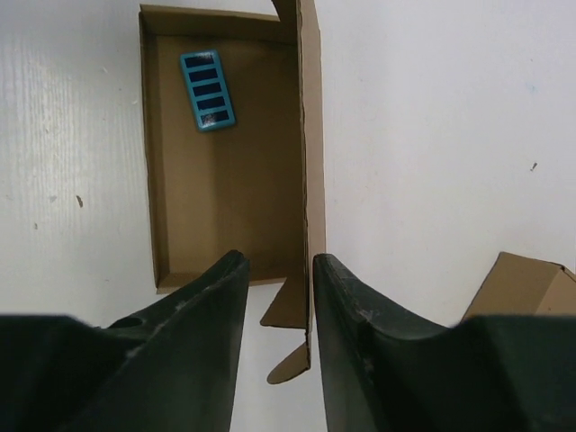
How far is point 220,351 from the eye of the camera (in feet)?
0.30

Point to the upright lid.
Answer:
[310, 135]

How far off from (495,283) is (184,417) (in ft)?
1.25

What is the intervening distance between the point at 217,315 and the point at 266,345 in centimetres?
24.4

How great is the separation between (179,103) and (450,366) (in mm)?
282

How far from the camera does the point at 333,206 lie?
32.3cm

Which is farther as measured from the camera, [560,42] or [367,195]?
[560,42]

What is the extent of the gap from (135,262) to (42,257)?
0.213 feet

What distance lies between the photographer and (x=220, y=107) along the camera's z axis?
0.918ft

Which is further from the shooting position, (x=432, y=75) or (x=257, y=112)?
(x=432, y=75)

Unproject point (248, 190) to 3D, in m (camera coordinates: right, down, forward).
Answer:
(-0.031, -0.019, 0.300)

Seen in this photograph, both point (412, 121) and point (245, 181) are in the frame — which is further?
point (412, 121)

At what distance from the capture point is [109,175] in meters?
0.27

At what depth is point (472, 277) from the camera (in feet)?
1.23

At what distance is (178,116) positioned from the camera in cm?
28.0

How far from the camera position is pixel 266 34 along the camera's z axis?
284 mm

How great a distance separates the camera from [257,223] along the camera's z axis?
0.30 m

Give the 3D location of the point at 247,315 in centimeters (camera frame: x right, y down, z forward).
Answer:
(-3.3, 8.9, 30.7)
